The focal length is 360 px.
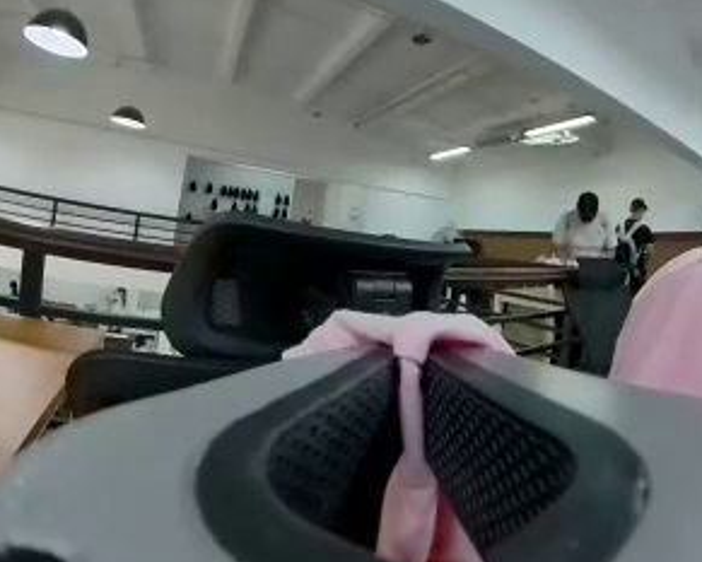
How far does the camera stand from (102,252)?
40.64 inches

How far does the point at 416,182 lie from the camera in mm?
6215

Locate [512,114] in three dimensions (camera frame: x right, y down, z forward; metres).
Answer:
(2.774, -2.755, 5.357)

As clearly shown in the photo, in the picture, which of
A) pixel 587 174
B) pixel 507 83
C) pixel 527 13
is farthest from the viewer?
pixel 587 174

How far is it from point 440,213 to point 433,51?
2.990m

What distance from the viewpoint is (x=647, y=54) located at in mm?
2088

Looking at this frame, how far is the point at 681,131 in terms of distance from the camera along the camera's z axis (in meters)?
2.408

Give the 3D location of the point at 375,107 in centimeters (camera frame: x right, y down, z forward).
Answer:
(37.5, -301.5, 586.3)

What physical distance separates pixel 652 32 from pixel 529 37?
213.6cm

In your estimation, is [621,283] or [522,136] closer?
[621,283]

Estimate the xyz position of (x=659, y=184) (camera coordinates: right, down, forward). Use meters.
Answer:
(4.518, -1.130, 4.102)

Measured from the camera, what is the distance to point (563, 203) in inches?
209.30

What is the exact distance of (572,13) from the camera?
1643 mm

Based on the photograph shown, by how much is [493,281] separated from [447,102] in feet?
16.061

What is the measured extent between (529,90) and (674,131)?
274.7 cm

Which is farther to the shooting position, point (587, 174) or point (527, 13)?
point (587, 174)

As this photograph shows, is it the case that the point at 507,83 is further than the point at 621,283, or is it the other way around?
the point at 507,83

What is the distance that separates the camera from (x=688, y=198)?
3811 mm

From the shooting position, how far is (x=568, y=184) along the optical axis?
5196 millimetres

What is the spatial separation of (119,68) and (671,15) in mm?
7727

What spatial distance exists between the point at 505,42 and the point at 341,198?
16.207 ft

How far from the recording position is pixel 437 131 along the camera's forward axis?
19.637ft

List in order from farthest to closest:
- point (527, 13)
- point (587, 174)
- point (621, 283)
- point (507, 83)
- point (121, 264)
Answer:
point (587, 174) > point (507, 83) > point (621, 283) > point (527, 13) > point (121, 264)
